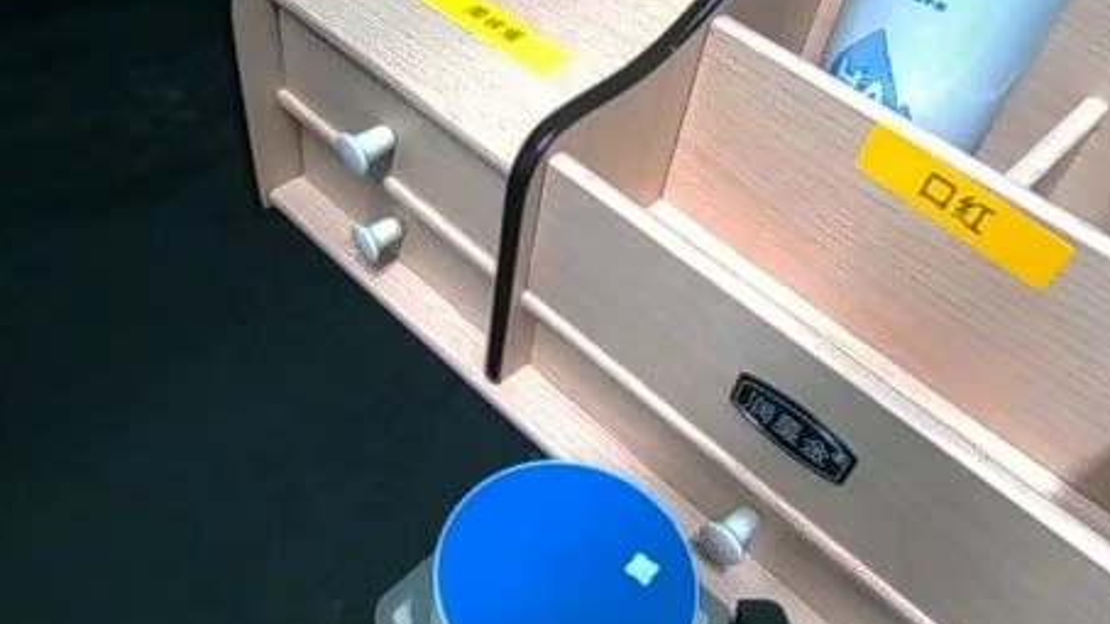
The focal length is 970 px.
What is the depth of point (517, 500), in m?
0.203
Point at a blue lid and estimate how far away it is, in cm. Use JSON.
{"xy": [563, 568], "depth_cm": 19.3}
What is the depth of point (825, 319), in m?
0.256
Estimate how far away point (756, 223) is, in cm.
25.8
